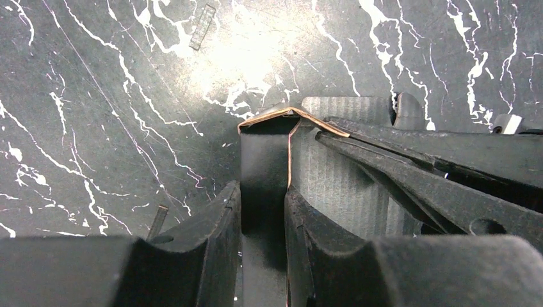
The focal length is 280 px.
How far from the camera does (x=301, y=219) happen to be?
9.5 centimetres

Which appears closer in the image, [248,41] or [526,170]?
[526,170]

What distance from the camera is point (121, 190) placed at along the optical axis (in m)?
0.198

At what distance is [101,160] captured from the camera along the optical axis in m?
0.192

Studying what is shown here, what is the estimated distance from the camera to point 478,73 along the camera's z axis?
0.221 meters

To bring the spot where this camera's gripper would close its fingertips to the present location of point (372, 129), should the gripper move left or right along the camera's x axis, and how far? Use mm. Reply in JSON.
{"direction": "right", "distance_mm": 50}

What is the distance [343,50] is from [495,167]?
134mm

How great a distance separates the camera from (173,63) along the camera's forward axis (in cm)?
18.6

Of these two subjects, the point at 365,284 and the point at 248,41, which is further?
the point at 248,41

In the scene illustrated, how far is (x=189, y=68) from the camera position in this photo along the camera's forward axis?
188 mm

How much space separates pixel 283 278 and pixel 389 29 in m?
0.187

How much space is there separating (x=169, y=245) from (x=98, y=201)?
162mm

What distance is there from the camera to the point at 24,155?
18.4 centimetres

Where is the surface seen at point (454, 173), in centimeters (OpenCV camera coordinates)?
(7.5, 0.7, 10.9)

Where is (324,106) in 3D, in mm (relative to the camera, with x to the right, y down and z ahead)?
(42, -36, 202)

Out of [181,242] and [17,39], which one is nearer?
[181,242]

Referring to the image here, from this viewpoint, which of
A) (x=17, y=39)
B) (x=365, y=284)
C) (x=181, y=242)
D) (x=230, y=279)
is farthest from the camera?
(x=17, y=39)

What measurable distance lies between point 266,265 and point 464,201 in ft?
0.301

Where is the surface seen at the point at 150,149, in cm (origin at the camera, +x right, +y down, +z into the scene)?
(-8.2, -0.5, 19.5)

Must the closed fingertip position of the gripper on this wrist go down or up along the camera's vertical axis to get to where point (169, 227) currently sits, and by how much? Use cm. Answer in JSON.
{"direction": "down", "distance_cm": 3.6}

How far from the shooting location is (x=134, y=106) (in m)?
0.188

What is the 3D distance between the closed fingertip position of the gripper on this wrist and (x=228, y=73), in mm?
90

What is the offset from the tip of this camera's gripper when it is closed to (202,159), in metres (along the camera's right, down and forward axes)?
(-0.044, -0.015, 0.053)

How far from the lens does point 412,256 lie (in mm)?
32

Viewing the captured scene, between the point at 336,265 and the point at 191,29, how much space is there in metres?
0.183

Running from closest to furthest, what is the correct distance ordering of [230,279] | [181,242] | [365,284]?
1. [365,284]
2. [181,242]
3. [230,279]

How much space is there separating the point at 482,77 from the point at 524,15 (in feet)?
0.180
